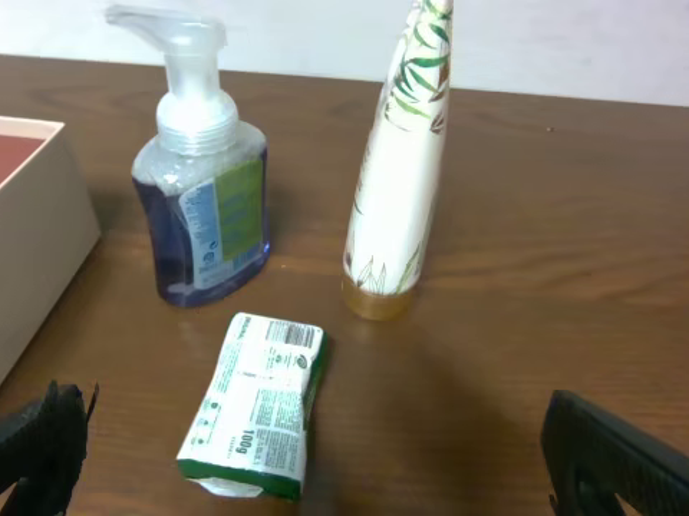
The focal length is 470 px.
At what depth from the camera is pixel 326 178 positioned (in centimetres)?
41.3

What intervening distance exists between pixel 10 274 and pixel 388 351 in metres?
0.217

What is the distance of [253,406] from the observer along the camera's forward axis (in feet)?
0.704

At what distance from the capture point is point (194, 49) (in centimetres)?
20.7

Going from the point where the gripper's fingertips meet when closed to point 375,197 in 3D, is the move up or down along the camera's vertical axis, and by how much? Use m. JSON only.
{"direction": "up", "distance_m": 0.066}

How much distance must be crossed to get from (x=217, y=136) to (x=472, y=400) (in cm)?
19.8

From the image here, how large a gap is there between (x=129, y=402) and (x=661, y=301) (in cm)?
35.0

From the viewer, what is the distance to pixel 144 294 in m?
0.296

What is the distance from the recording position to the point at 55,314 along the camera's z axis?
0.278 m

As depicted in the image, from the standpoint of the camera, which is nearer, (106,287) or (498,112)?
(106,287)

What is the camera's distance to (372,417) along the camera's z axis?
0.821 feet

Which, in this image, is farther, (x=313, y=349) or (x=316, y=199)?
(x=316, y=199)

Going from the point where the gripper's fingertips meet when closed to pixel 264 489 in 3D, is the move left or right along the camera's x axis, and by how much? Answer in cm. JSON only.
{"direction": "left", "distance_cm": 2.8}

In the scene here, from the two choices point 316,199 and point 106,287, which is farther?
point 316,199

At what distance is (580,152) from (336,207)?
0.273 metres

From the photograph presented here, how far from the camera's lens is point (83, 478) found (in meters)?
0.211

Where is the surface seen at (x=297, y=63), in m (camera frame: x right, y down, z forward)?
(-0.059, -0.242, 0.573)

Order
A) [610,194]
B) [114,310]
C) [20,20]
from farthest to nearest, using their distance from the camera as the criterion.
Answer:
[20,20]
[610,194]
[114,310]

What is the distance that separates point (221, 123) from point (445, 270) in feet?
0.618

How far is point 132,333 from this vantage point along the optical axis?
0.897ft

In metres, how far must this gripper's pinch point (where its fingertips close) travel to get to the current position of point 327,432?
0.157

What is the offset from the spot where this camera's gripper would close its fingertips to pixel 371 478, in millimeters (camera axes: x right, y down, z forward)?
(20, 73, 133)

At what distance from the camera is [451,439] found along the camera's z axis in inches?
9.70

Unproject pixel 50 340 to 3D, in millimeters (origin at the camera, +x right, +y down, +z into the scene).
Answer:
(-174, 49, 264)

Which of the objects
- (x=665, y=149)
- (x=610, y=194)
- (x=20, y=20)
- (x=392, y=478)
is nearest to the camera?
(x=392, y=478)

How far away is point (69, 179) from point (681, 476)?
316 mm

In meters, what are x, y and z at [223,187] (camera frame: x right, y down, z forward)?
(-0.066, -0.039, 0.248)
